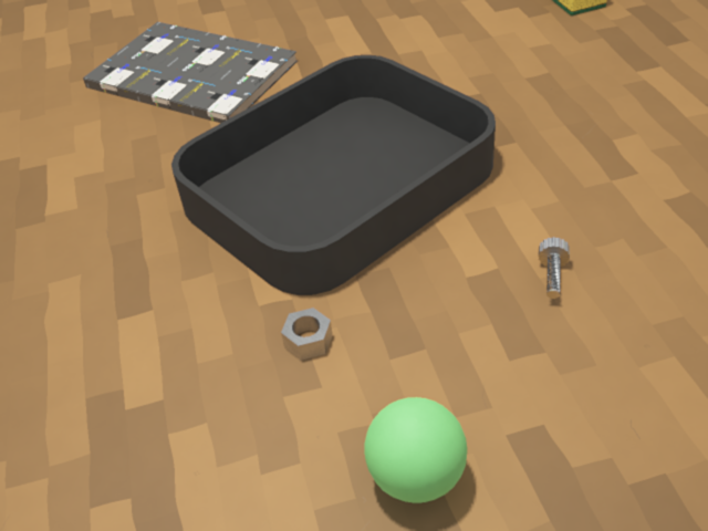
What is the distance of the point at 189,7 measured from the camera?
1.189 metres

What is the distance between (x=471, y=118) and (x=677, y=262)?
0.870ft

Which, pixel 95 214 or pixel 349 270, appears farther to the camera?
pixel 95 214

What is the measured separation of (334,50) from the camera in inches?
42.08

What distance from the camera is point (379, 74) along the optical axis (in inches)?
37.36

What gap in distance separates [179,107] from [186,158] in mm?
169

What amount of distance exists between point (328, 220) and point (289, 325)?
0.159 metres

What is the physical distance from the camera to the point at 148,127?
97.1 cm

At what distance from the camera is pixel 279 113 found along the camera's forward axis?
90.9cm

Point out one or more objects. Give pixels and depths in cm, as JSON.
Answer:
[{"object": "bin", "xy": [334, 170], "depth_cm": 87.9}, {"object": "nut", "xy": [308, 343], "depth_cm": 68.4}, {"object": "bolt", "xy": [553, 260], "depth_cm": 73.4}, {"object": "ball", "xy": [415, 449], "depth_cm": 54.6}]

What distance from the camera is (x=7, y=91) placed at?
1.056m

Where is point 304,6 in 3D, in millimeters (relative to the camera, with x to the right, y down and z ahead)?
(-72, -377, 1165)

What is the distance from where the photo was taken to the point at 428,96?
2.975 feet

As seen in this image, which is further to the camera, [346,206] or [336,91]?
[336,91]

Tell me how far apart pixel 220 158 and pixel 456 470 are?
46.8 cm

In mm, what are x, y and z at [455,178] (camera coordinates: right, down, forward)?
(102, -87, 806)

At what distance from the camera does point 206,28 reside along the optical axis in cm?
113.9
